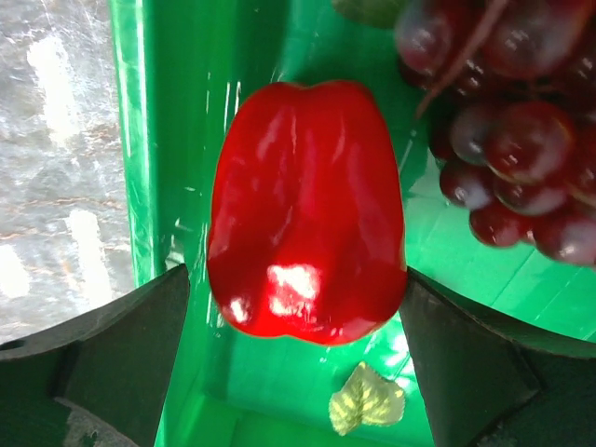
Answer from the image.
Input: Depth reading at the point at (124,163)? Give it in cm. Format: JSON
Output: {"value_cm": 11.2}
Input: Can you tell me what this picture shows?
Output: A shiny red pepper sits between your dark gripper fingers in a green tray, with dark red grapes beside it.
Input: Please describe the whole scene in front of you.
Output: I'm looking down into a glossy green container holding a red pepper, a bunch of dark red grapes and a small pale green leaf-like piece. My two dark gripper fingers reach in from the bottom corners, on either side of the pepper. Outside the container on the left is a mottled grey and brown surface with bright reflections.
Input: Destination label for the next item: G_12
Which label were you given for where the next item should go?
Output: The next item should go to G_12.
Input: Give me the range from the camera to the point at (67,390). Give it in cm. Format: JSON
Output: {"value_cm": 7.1}
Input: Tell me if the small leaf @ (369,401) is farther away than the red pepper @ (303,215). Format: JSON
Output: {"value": true}
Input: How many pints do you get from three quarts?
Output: Three quarts is six pints.
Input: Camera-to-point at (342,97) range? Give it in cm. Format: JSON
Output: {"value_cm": 11.6}
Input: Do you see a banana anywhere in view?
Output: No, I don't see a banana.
